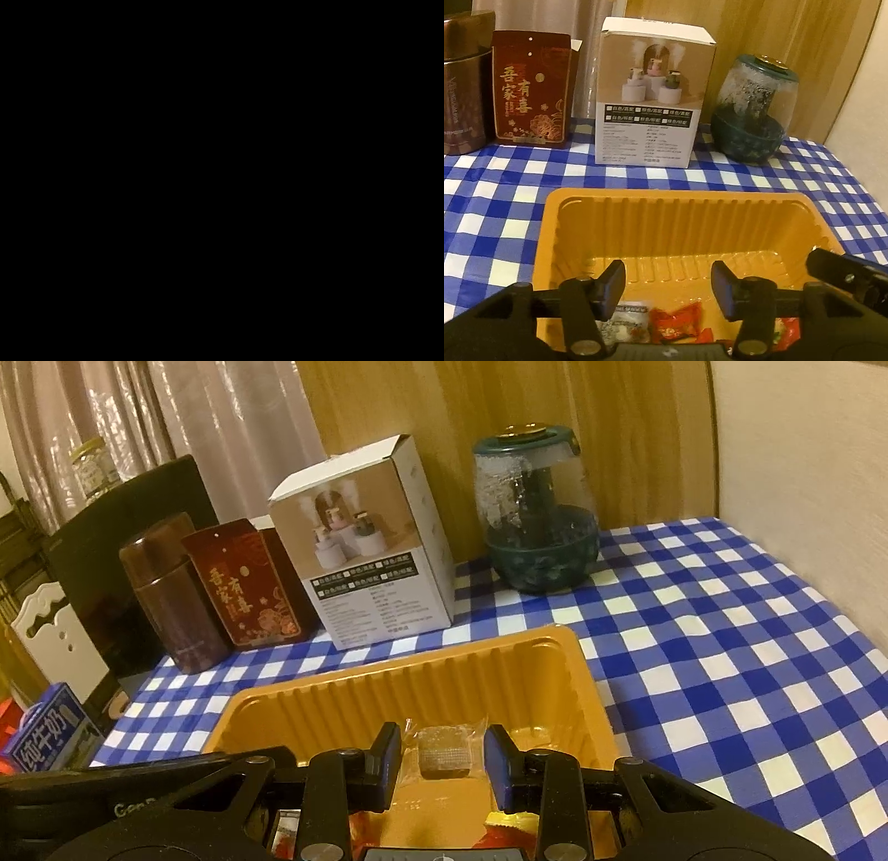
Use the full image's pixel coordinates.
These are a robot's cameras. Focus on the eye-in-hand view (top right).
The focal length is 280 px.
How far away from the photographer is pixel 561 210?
228mm

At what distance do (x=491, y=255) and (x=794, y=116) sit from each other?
598 millimetres

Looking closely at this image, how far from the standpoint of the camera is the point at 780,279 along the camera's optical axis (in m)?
0.278

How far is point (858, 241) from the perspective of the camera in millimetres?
356

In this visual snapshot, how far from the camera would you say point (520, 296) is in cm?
7.7

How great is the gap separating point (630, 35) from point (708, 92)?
0.229m

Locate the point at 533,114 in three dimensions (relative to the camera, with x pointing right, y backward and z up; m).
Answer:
(-0.180, -0.350, 0.091)

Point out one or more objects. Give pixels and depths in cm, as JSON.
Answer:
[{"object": "orange plastic tray", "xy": [685, 208], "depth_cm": 26.3}, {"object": "red wrapped candy", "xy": [675, 322], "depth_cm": 20.3}, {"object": "white carton", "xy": [654, 93], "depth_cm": 33.4}, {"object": "red box", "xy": [530, 87], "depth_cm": 32.7}, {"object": "silver-white wrapper", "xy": [621, 323], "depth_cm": 19.4}, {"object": "brown canister", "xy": [454, 82], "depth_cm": 27.7}]

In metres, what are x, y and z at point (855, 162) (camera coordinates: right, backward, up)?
(0.423, -0.535, 0.046)

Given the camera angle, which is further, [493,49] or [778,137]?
[778,137]

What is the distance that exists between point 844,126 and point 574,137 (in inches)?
22.84

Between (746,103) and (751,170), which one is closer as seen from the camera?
(746,103)

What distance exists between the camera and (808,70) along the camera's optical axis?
0.497 metres

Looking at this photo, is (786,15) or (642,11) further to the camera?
(786,15)

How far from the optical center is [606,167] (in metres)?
0.381

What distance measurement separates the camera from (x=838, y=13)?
419 mm

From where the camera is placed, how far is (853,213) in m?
0.414

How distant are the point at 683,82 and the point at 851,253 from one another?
12.98 inches
